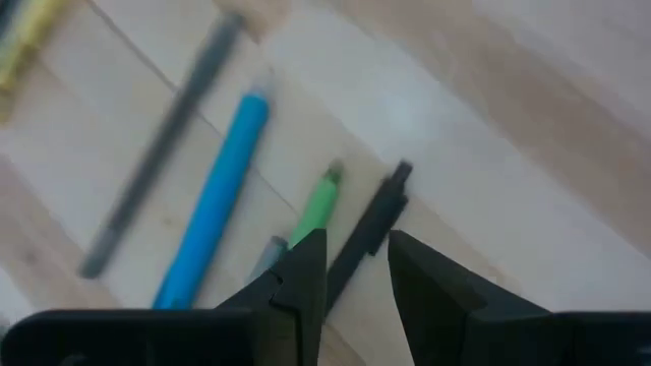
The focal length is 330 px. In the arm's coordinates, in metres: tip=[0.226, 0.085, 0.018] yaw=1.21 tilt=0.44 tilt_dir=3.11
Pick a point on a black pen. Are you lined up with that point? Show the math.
Black pen: at (375, 220)
Where the gripper would land: (364, 232)
Offset right in the image ≈ 0.004 m
Offset up in the image ≈ 0.006 m
Image right, in the arm's axes = (cos(yaw), sin(yaw)) = (cos(1.21), sin(1.21)) = (0.353, 0.936)
Image up, in the arm's axes = (-sin(yaw), cos(yaw)) = (-0.936, 0.353)
Move = offset right × image right + offset up × image up = 0.004 × (0.353, 0.936) + 0.006 × (-0.936, 0.353) = (-0.004, 0.006) m
Target = tip + move = (0.226, 0.085) + (-0.004, 0.006) = (0.222, 0.091) m
Distance to move = √((-0.004)² + 0.006²) = 0.007 m
Lined up (within 0.02 m)? 0.007 < 0.02, so yes
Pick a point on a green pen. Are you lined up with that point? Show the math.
Green pen: at (316, 203)
Where the gripper would land: (364, 232)
Offset right in the image ≈ -0.022 m
Offset up in the image ≈ 0.012 m
Image right, in the arm's axes = (cos(yaw), sin(yaw)) = (cos(1.21), sin(1.21)) = (0.353, 0.936)
Image up, in the arm's axes = (-sin(yaw), cos(yaw)) = (-0.936, 0.353)
Move = offset right × image right + offset up × image up = -0.022 × (0.353, 0.936) + 0.012 × (-0.936, 0.353) = (-0.019, -0.016) m
Target = tip + move = (0.226, 0.085) + (-0.019, -0.016) = (0.207, 0.069) m
Distance to move = √((-0.019)² + (-0.016)²) = 0.025 m
Lined up (within 0.02 m)? 0.025 ≥ 0.02, so no
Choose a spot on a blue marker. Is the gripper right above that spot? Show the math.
Blue marker: at (219, 198)
Where the gripper would land: (364, 232)
Offset right in the image ≈ -0.065 m
Offset up in the image ≈ 0.015 m
Image right, in the arm's axes = (cos(yaw), sin(yaw)) = (cos(1.21), sin(1.21)) = (0.353, 0.936)
Image up, in the arm's axes = (-sin(yaw), cos(yaw)) = (-0.936, 0.353)
Move = offset right × image right + offset up × image up = -0.065 × (0.353, 0.936) + 0.015 × (-0.936, 0.353) = (-0.037, -0.056) m
Target = tip + move = (0.226, 0.085) + (-0.037, -0.056) = (0.189, 0.029) m
Distance to move = √((-0.037)² + (-0.056)²) = 0.067 m
Lined up (within 0.02 m)? 0.067 ≥ 0.02, so no
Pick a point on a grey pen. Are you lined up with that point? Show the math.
Grey pen: at (163, 142)
Where the gripper would land: (364, 232)
Offset right in the image ≈ -0.100 m
Offset up in the image ≈ 0.042 m
Image right, in the arm's axes = (cos(yaw), sin(yaw)) = (cos(1.21), sin(1.21)) = (0.353, 0.936)
Image up, in the arm's axes = (-sin(yaw), cos(yaw)) = (-0.936, 0.353)
Move = offset right × image right + offset up × image up = -0.100 × (0.353, 0.936) + 0.042 × (-0.936, 0.353) = (-0.075, -0.079) m
Target = tip + move = (0.226, 0.085) + (-0.075, -0.079) = (0.151, 0.006) m
Distance to move = √((-0.075)² + (-0.079)²) = 0.109 m
Lined up (within 0.02 m)? 0.109 ≥ 0.02, so no
